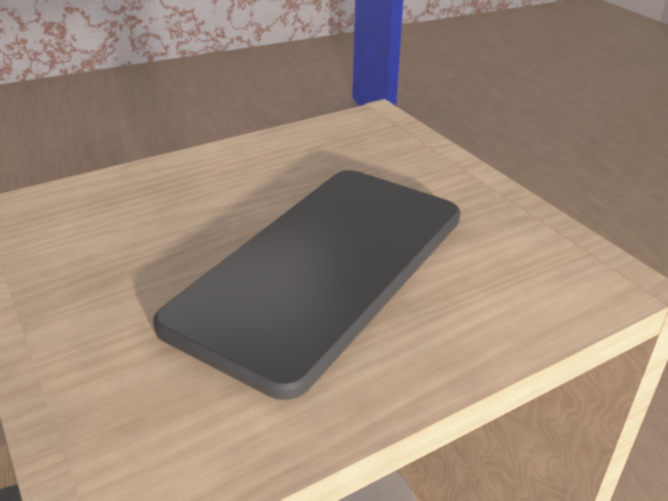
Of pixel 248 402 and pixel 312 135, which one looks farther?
pixel 312 135

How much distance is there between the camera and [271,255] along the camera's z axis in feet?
0.996

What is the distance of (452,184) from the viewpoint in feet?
1.218

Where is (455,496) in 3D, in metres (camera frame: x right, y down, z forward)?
(0.089, 0.180, 0.507)

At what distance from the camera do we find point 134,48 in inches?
125.14

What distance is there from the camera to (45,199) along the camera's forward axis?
355mm

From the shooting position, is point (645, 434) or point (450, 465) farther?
point (645, 434)

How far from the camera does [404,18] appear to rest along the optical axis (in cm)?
371.4

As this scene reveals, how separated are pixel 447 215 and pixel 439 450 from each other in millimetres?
241

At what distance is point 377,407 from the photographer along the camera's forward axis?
9.64 inches

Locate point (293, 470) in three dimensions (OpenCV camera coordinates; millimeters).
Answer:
(-13, 71, 223)

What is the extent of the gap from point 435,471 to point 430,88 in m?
2.674

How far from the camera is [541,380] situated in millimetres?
264

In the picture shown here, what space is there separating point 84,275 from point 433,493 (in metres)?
0.347

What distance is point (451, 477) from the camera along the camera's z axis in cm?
50.4

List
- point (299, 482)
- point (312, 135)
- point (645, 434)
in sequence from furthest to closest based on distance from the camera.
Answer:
point (645, 434), point (312, 135), point (299, 482)

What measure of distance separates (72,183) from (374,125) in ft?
0.592

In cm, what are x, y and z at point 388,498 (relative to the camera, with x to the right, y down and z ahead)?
(3.5, 16.0, 44.4)

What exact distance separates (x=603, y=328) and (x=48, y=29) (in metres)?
3.169

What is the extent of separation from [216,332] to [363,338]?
0.188 feet

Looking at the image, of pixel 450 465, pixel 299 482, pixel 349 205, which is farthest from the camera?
pixel 450 465

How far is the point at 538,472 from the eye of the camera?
0.408 metres
